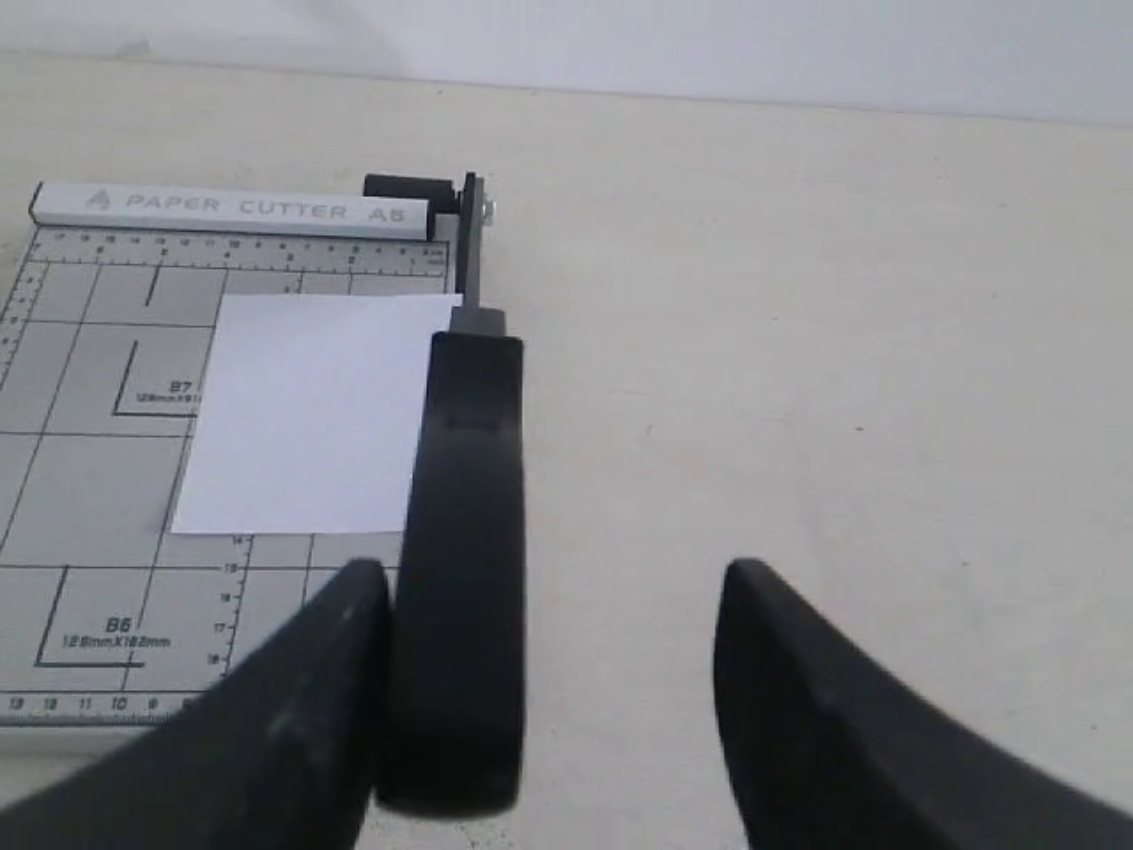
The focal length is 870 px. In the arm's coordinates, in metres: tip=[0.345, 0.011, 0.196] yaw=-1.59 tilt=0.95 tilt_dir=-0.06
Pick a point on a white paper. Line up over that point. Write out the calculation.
White paper: at (308, 424)
Going straight down, the gripper lands at: (513, 832)
Error right in the picture ≈ -0.083 m
Error up in the picture ≈ 0.131 m
Picture right, in the arm's axes = (cos(yaw), sin(yaw)) = (cos(-1.59), sin(-1.59)) = (-0.019, -1.000)
Picture up, in the arm's axes = (-sin(yaw), cos(yaw)) = (1.000, -0.019)
Move = error right × picture right + error up × picture up = -0.083 × (-0.019, -1.000) + 0.131 × (1.000, -0.019) = (0.133, 0.081) m
Target = tip + move = (0.345, 0.011) + (0.133, 0.081) = (0.478, 0.092) m
Length of the move = √(0.133² + 0.081²) = 0.156 m
Lined up before moving (within 0.02 m)? 0.156 ≥ 0.02, so no
